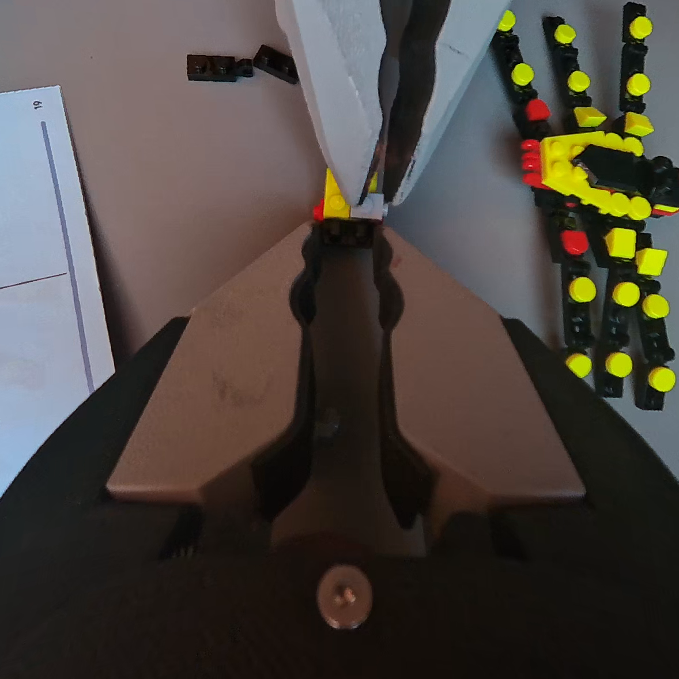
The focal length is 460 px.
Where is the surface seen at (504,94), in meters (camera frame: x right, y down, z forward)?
(0.066, -0.100, 0.172)

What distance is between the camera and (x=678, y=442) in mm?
169

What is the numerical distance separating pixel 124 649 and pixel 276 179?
0.132 m

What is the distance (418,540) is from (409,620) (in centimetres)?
10.2

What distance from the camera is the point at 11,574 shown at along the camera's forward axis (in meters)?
0.061

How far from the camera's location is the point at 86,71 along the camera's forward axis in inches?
5.63

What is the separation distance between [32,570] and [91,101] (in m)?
0.140

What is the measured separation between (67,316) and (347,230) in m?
0.084

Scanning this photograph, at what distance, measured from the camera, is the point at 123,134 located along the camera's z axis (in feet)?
0.471

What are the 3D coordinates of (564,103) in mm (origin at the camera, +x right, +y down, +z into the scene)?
(93, -99, 177)

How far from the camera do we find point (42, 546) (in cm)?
6.3

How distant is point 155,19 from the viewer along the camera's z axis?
149 millimetres

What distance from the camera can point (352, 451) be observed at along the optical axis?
148mm

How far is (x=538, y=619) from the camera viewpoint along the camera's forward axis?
0.053 metres

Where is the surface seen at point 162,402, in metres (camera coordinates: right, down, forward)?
(-0.029, 0.009, 0.080)

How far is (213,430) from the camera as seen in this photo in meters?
0.075
